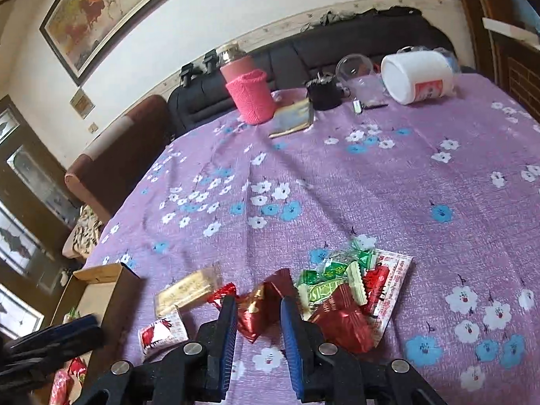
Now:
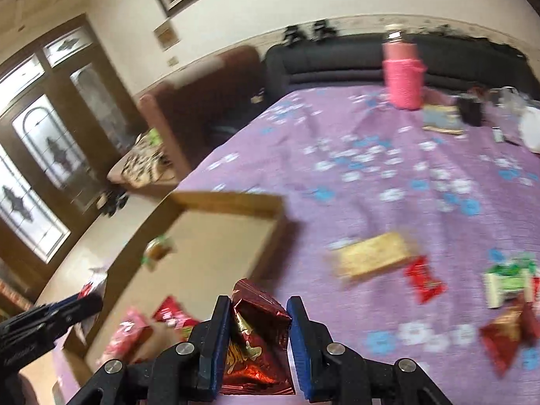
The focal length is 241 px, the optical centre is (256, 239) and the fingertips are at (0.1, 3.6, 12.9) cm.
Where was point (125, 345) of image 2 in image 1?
[59, 395]
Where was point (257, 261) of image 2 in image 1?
[102, 321]
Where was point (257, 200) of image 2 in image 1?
[111, 269]
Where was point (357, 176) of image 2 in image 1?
[190, 219]
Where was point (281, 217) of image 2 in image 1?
[120, 280]
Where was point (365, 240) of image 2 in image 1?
[176, 283]
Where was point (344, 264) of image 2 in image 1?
[160, 310]
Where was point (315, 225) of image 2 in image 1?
[152, 278]
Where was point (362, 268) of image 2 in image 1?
[169, 311]
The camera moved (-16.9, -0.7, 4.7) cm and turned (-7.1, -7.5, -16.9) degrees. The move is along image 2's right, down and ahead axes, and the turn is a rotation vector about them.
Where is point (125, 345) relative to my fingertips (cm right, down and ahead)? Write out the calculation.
In image 1: (59, 395)
Lens distortion: too large to triangulate
Estimated depth ~ 22.1 cm
Right of the camera ~ -14.6 cm
Down from the camera ~ 11.9 cm
From the fingertips = (right, down, depth) - fingertips = (-14.6, 11.9, 22.1) - (0.1, 3.6, 12.9) = (-14.7, 8.3, 9.2) cm
If I closed now, would that point be between the fingertips? no
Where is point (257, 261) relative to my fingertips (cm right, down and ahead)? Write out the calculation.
In image 1: (102, 321)
Lens distortion: too large to triangulate
Estimated depth ~ 22.4 cm
Right of the camera = (x - centre x) * depth / focal length = (257 - 256) * 22.4 / 241 = 0.1 cm
Down from the camera = (y - centre y) * depth / focal length = (261 - 239) * 22.4 / 241 = 2.0 cm
From the fingertips = (right, down, depth) - fingertips = (0.1, 2.0, 22.4) - (0.1, 3.6, 12.9) = (0.0, -1.6, 9.5) cm
If I closed now, would that point be between the fingertips? no
